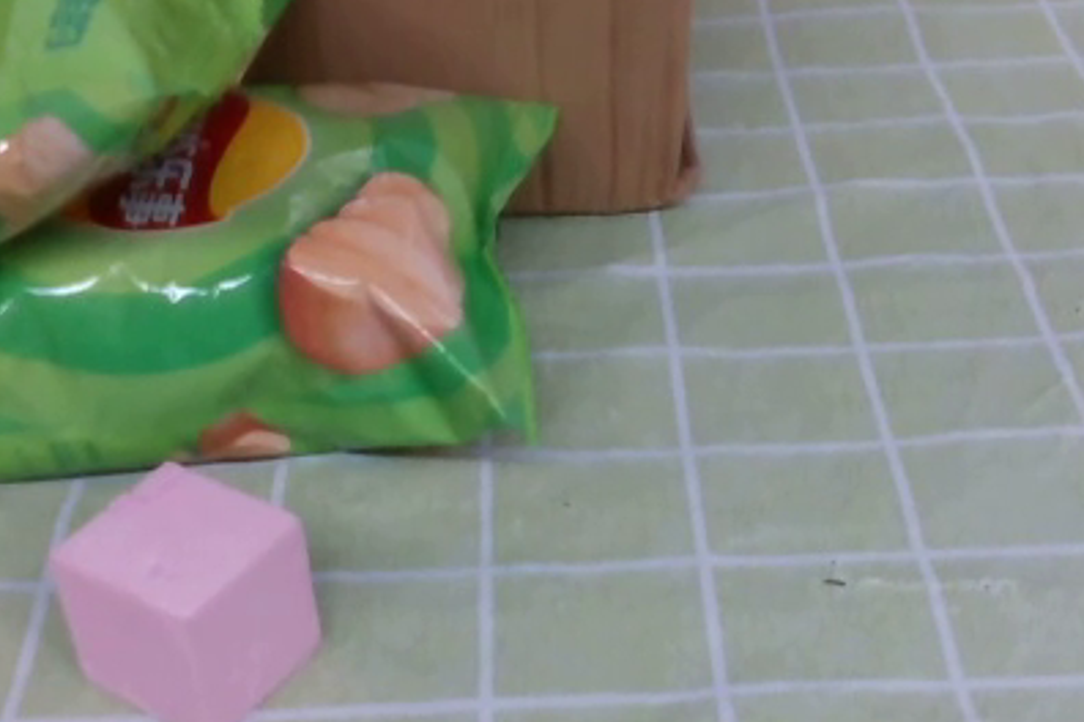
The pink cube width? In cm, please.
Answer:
5.3cm.
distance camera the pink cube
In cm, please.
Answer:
30.8cm.
